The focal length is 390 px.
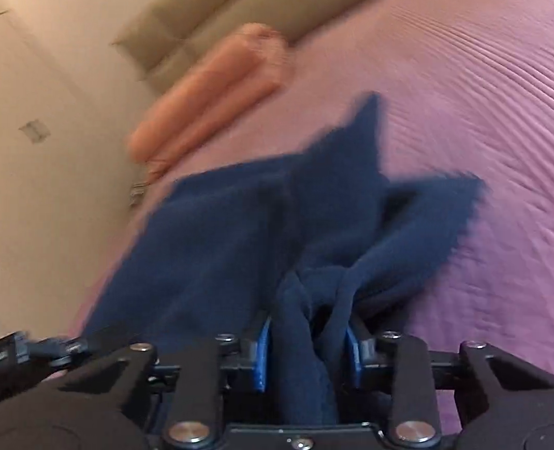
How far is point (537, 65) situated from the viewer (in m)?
0.320

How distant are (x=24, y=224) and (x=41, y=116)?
60.4cm

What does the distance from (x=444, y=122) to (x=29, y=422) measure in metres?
0.416

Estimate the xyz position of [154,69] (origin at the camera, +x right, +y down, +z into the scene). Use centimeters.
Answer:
(-60.7, -74.9, 169.9)

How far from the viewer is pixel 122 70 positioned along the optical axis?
1887mm

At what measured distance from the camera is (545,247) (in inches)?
7.56

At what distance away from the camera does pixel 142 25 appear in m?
1.572

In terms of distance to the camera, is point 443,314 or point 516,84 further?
point 516,84

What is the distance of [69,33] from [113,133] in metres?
0.685

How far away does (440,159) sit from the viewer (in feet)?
1.087

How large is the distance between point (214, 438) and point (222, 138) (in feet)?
3.477

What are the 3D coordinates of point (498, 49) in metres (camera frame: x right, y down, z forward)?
(0.283, -0.231, 0.402)

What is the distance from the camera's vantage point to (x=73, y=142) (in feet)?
5.949

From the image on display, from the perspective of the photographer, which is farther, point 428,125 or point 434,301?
point 428,125

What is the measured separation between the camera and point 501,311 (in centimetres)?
19.1

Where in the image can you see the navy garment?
(279, 227)

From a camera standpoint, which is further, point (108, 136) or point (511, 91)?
point (108, 136)

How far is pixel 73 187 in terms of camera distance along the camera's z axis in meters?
1.741
